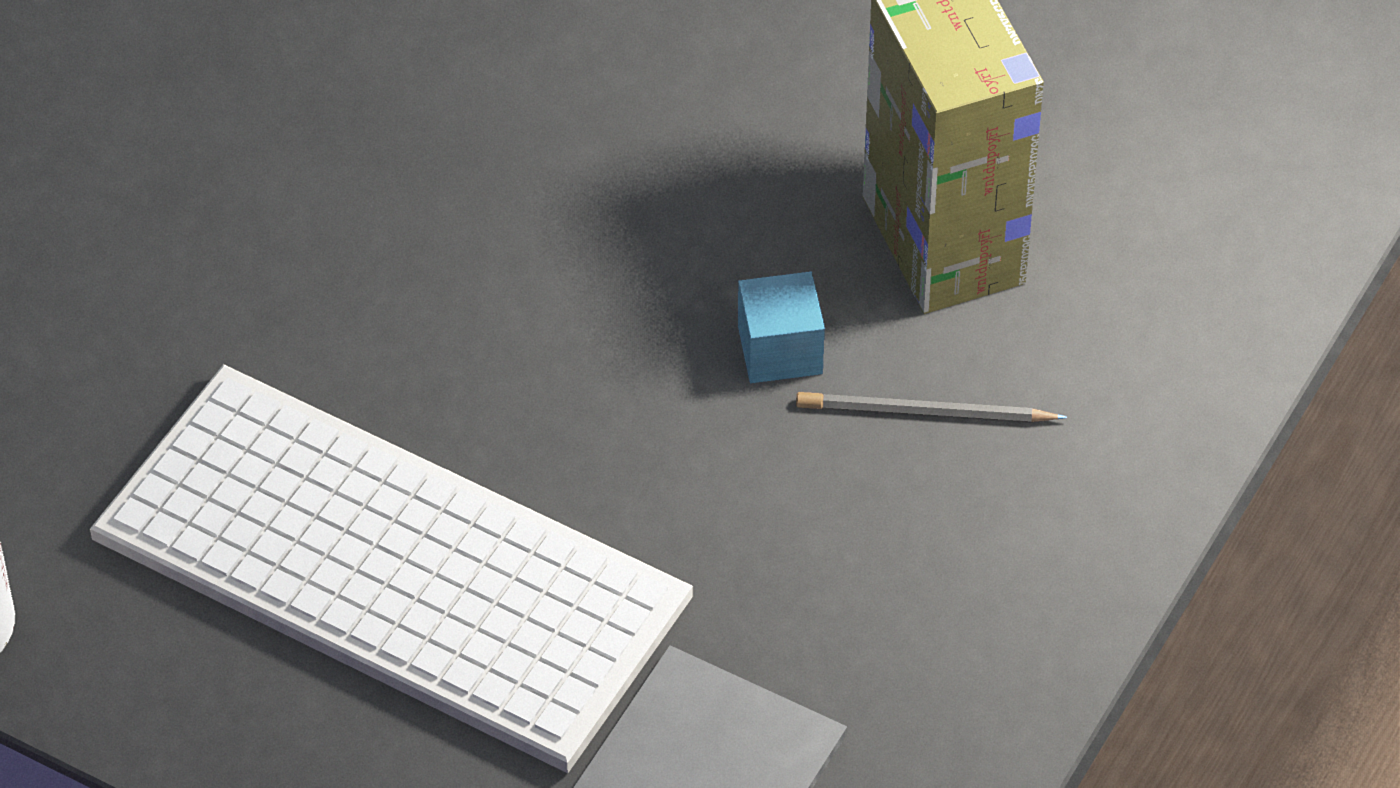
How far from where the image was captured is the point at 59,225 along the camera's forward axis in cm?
264.7

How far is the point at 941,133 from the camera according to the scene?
2.48m

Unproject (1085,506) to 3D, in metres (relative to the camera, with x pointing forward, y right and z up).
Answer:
(2.526, 0.210, -0.061)

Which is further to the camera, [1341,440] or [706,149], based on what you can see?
[1341,440]

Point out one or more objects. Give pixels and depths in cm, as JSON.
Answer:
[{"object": "keyboard", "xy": [394, 566], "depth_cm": 248.0}, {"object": "cube", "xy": [780, 327], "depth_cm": 254.9}]

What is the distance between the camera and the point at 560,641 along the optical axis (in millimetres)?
2451

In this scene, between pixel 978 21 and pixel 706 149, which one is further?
pixel 706 149

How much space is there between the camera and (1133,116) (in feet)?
8.85

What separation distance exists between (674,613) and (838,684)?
3.77 inches

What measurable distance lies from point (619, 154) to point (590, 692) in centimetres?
38.6

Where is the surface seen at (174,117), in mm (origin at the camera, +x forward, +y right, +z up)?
(2697, -306, 161)

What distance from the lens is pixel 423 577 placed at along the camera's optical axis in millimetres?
2476

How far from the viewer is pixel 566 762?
7.907 ft

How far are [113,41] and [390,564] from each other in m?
0.43

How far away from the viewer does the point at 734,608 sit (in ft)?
8.15

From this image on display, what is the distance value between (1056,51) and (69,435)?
0.63 meters

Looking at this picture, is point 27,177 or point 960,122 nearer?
point 960,122

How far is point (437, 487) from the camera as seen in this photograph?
2.51m
